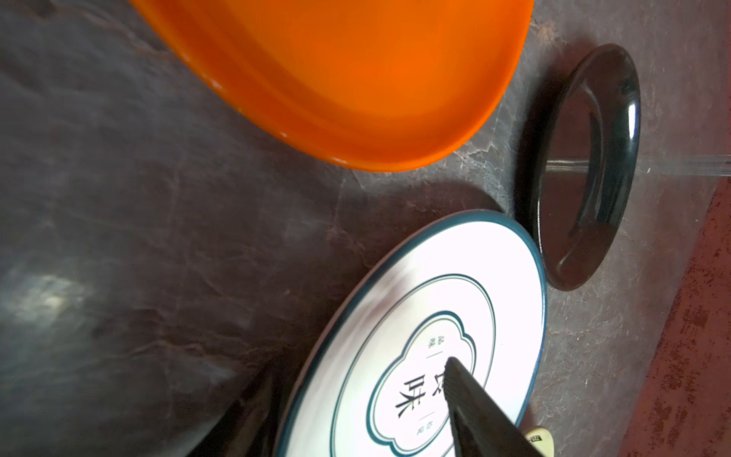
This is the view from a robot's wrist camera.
<question>Is the gap between the gripper fingertips and the orange plate at (374,83) larger than 8 inches, measured in a straight line? Write 1 for yes and 0 for no.</question>
<answer>0</answer>
<question>In image coordinates, must the orange plate at (374,83) move up or down to reach the white plate at (450,297)?</question>
<answer>Down</answer>
<question>Please indicate whether the gripper jaws are to the right or left of the white plate at (450,297) in the image.</question>
<answer>Left</answer>
<question>In the direction the gripper is pointing, would moving 0.99 inches leave the fingertips short of the white plate at (450,297)? Write 1 for yes and 0 for no.</question>
<answer>1</answer>
